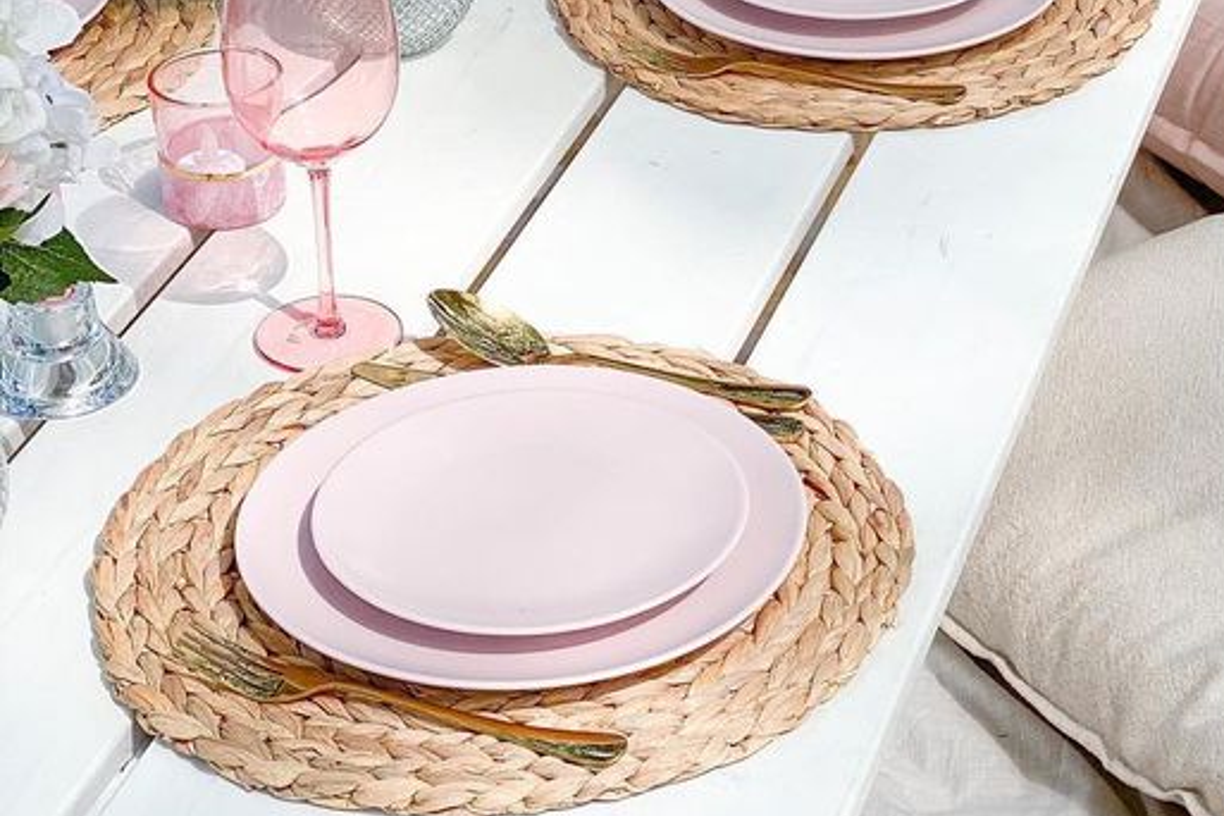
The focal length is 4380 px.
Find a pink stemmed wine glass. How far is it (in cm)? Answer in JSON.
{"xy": [313, 96], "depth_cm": 211.8}
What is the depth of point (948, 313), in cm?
226.4
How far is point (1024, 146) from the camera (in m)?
2.41
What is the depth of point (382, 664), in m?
1.94
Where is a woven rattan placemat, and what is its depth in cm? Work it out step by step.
Position in the image: (442, 762)
Edges: (99, 626), (879, 633)
Size in the image = sqrt((879 - 99)^2 + (633 - 626)^2) = 780 px
Real size: about 35.1 cm
Depth = focal length * real size / size in the image = 4380 * 35.1 / 780 = 197.1 cm
